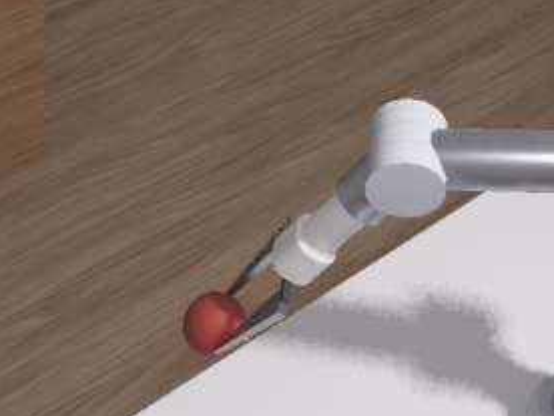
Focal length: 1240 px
Comparing how far the surface at (552, 141) and the surface at (69, 141) are from the camera, the farther is the surface at (69, 141).
Of the two, the surface at (173, 288) and the surface at (219, 342), the farther is the surface at (173, 288).
The photo places the surface at (251, 181) at a depth of 2.7 m.
The real-world distance between the surface at (221, 304) and the surface at (173, 288) is approximately 1.2 m.
Between the surface at (189, 183) and the surface at (221, 304), the one that comes first in depth is the surface at (221, 304).
The estimated distance from the surface at (251, 181) to the surface at (552, 141) is 1.6 m.
A string stretched from the surface at (219, 342) to the surface at (189, 183) would measure 1.4 m.
